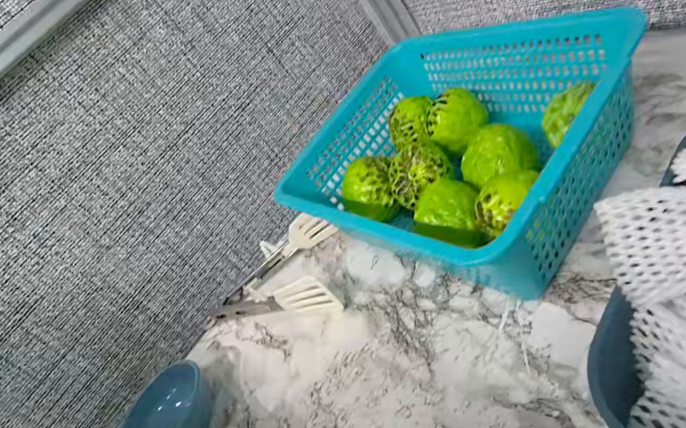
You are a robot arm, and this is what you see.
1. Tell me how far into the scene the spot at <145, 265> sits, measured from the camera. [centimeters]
Approximately 78.9 cm.
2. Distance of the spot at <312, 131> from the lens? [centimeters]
89.4 cm or so.
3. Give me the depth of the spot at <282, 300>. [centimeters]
I'd estimate 64.7 cm.
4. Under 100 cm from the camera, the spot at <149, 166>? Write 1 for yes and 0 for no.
1
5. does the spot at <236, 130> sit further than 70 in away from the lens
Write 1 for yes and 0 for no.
0
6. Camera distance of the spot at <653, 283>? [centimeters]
Roughly 32.2 cm.
